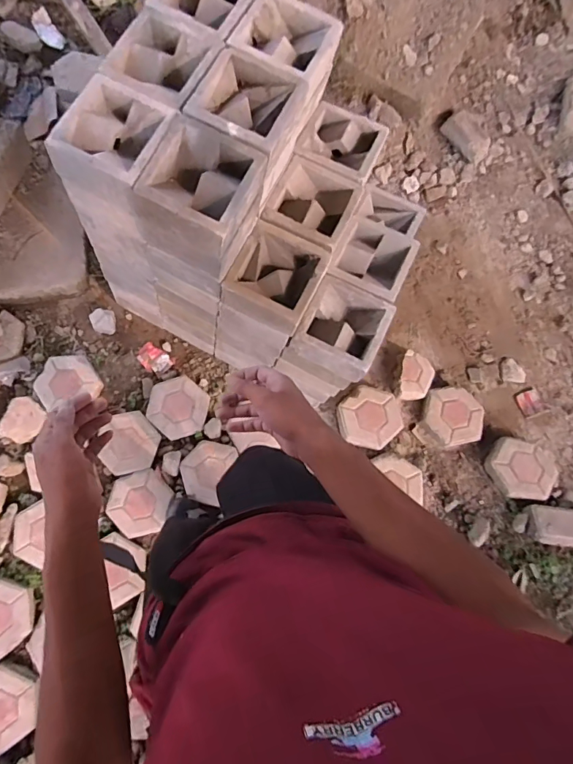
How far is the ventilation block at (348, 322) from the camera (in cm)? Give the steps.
Opposite edges: (365, 290), (324, 369)
True size ≈ 23.1 cm
Size in the image = √((365 − 324)² + (369 − 290)²) = 89 px
Focal length ≈ 450 px
Distance = focal length × true size / size in the image = 450 × 23.1 / 89 = 116.8 cm
